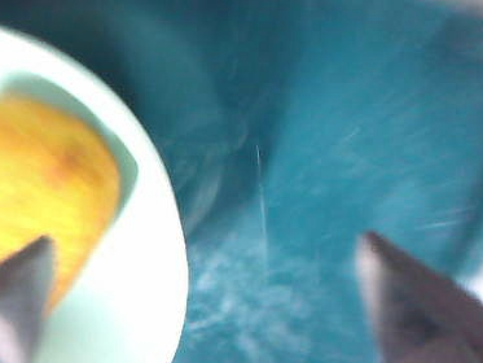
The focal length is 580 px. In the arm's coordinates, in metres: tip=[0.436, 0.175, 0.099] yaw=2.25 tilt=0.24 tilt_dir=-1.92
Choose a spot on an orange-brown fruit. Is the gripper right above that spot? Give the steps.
Orange-brown fruit: at (22, 173)
Where the gripper would land: (235, 170)
Error right in the image: about -0.053 m
Error up in the image: about 0.008 m
Image right, in the arm's axes = (cos(yaw), sin(yaw)) = (cos(2.25), sin(2.25)) = (-0.628, 0.778)
Image up, in the arm's axes = (-sin(yaw), cos(yaw)) = (-0.778, -0.628)
Move = error right * image right + error up * image up = -0.053 * (-0.628, 0.778) + 0.008 * (-0.778, -0.628) = (0.027, -0.046) m
Goal = tip + move = (0.436, 0.175) + (0.027, -0.046) = (0.463, 0.129) m
Distance to move = sqrt(0.027^2 + (-0.046)^2) = 0.053 m
Lined up (within 0.02 m)? 0.053 >= 0.02, so no
